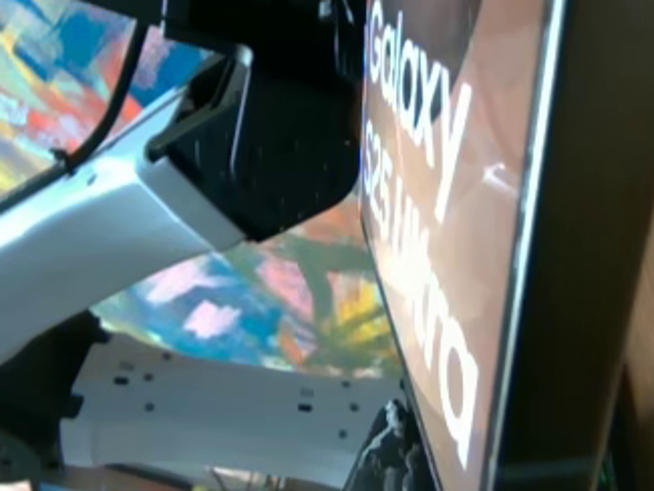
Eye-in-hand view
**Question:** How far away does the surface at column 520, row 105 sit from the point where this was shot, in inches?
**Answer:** 1.7in

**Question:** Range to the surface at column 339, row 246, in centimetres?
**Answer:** 121.7cm

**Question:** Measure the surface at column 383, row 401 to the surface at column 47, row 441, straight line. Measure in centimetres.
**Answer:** 18.2cm

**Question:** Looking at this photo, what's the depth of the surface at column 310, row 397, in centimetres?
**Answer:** 40.0cm

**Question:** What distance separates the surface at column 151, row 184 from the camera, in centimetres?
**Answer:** 24.0cm

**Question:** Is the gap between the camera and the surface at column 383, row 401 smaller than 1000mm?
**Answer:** yes

